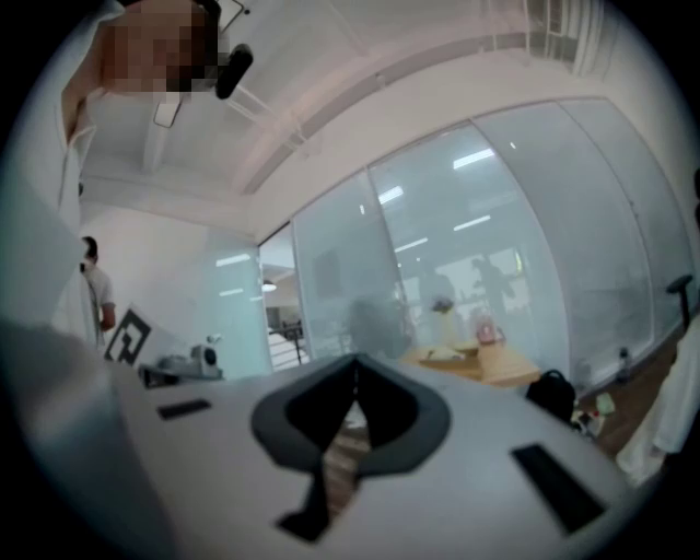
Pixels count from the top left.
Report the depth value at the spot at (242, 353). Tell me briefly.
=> Its depth is about 5.6 feet.
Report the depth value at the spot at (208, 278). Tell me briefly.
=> Its depth is about 5.3 feet.
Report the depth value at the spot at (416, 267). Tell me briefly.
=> Its depth is about 3.7 feet.
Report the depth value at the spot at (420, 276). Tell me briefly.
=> Its depth is about 3.7 feet.
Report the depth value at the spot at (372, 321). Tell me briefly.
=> Its depth is about 4.1 feet.
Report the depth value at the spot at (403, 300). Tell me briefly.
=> Its depth is about 3.8 feet.
